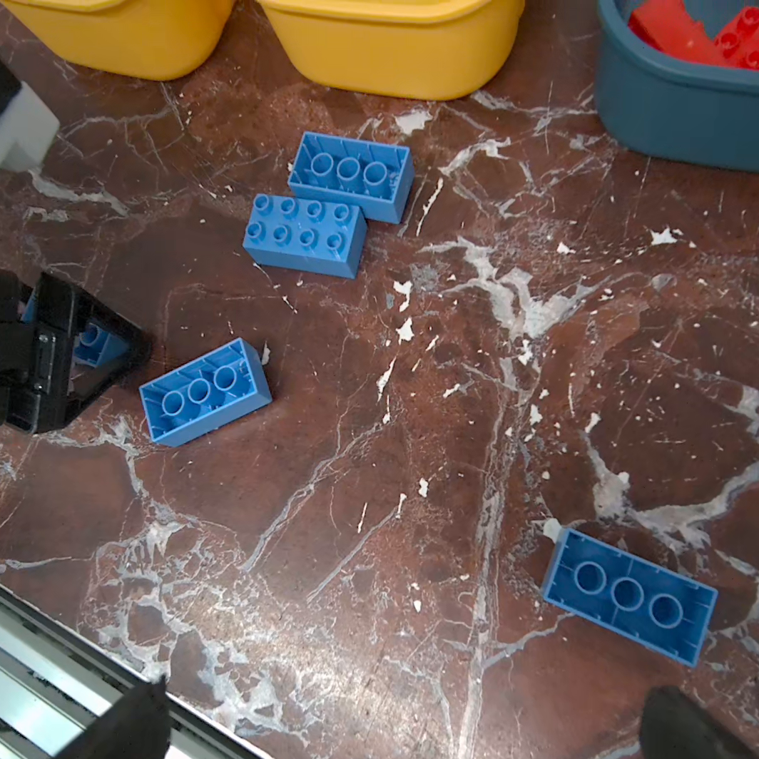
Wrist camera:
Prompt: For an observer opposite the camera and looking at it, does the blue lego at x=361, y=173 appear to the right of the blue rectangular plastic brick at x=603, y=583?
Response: Yes.

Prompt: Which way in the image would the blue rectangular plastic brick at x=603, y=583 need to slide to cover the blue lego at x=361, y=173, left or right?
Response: Left.

